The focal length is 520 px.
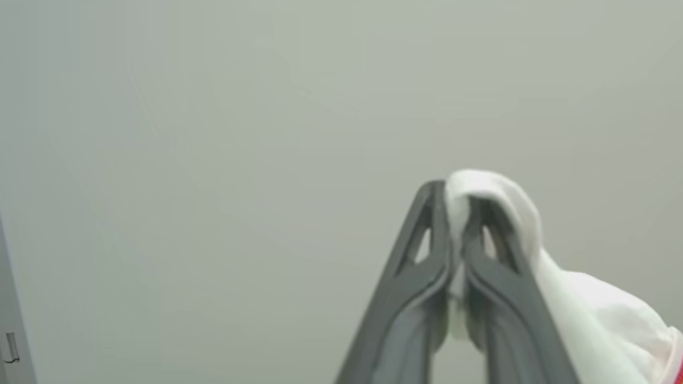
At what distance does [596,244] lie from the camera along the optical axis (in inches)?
24.80

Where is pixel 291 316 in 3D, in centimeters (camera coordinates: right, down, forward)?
(-5.5, 14.5, 63.3)

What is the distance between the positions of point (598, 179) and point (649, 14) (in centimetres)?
21.6

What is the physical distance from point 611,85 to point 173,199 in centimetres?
53.1

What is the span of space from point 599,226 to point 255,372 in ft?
1.515

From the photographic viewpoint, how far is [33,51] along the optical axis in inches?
22.36

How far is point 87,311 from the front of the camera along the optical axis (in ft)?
2.051

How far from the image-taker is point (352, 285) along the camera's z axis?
0.628 m

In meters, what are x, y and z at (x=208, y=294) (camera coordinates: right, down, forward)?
(-0.146, 0.114, 0.625)

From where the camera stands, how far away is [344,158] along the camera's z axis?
596mm

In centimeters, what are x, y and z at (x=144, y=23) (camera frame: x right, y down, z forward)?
(-20.0, -17.6, 56.4)

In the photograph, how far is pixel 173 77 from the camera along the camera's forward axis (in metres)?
0.575

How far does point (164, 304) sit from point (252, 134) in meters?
0.216

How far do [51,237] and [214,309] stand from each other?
186 mm

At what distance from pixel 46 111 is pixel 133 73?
96 millimetres

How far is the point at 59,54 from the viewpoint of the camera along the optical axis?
0.569 metres

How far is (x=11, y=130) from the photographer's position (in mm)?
584

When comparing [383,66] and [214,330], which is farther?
[214,330]

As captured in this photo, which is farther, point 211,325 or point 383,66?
point 211,325

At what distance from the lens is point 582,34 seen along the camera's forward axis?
57.4cm
